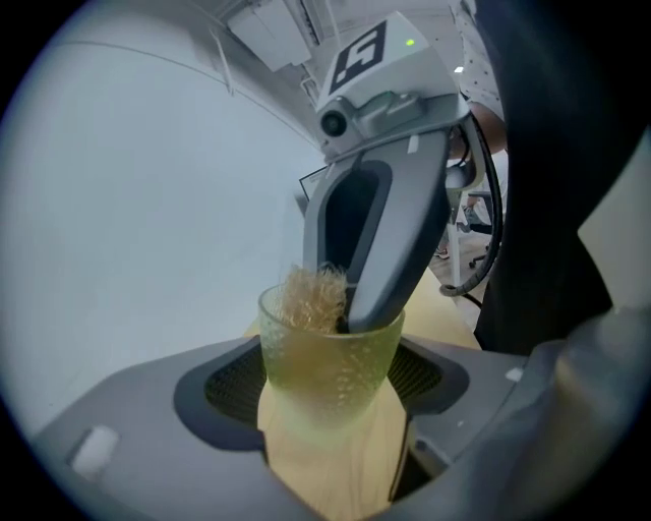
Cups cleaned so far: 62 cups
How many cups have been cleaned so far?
62 cups
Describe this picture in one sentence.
A fisheye view shows one gripper holding a translucent green cup while another grey gripper reaches into it with a tan, fibrous scrubber.
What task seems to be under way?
Scrubbing the inside of a cup
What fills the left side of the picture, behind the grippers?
A plain white wall
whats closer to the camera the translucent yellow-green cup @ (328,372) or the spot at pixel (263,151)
translucent yellow-green cup @ (328,372)
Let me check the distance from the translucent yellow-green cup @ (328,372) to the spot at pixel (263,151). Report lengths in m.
1.316
